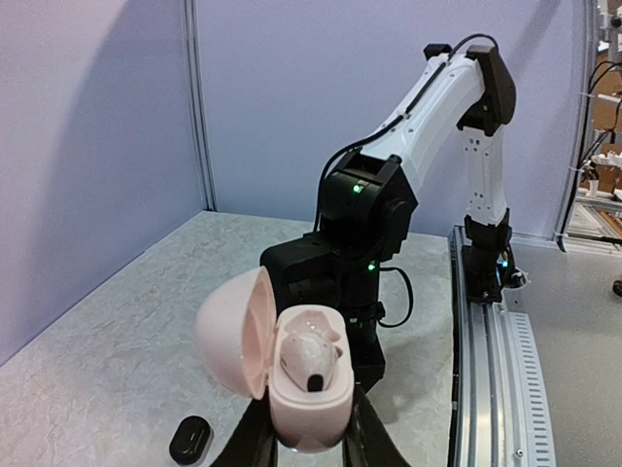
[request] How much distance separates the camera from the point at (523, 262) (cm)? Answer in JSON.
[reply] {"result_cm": 64}
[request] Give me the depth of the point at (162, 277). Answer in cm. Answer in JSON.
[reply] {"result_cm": 66}
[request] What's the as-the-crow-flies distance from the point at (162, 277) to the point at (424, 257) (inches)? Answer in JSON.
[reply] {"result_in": 22}
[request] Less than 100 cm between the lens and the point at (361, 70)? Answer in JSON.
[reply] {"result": true}
